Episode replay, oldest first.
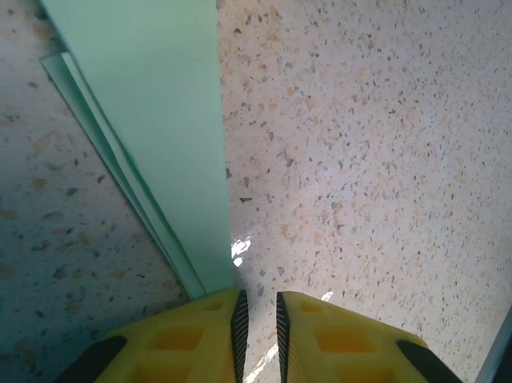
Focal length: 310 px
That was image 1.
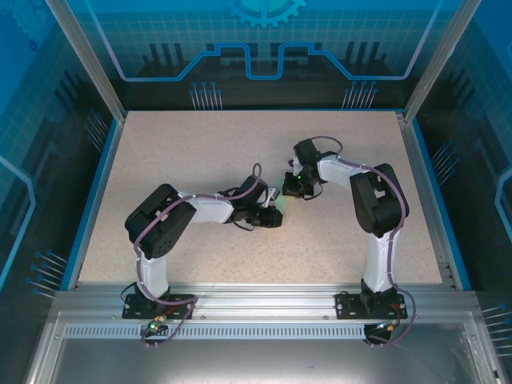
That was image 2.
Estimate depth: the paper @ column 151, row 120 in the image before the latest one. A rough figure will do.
The depth is 3 inches.
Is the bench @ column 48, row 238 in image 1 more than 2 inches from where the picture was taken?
yes
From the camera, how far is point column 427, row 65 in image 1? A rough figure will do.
6 inches.
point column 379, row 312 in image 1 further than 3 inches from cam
yes
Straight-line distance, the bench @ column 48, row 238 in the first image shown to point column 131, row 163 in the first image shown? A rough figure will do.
approx 1 inch
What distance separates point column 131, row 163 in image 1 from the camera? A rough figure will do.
I'd estimate 3 inches.
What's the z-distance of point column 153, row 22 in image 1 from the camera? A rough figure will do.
Its depth is about 3 inches.
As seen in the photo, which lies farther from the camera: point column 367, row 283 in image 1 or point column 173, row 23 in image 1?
Point column 367, row 283 in image 1 lies farther out.
